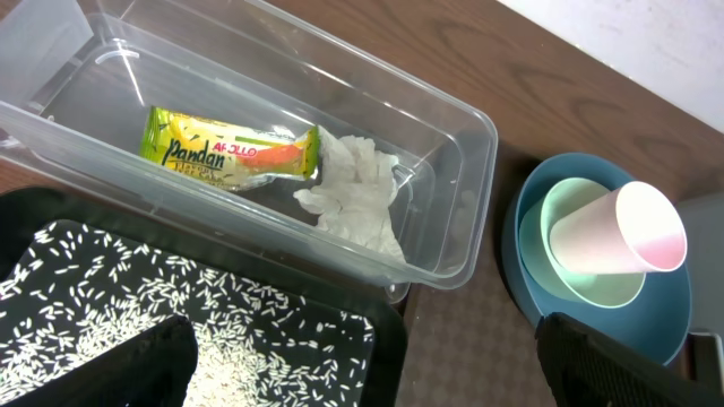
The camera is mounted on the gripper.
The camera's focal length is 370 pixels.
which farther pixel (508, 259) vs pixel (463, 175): Pixel (508, 259).
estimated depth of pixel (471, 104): 409mm.
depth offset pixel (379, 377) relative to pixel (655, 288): -85mm.
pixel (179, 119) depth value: 274mm.
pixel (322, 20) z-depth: 381mm.
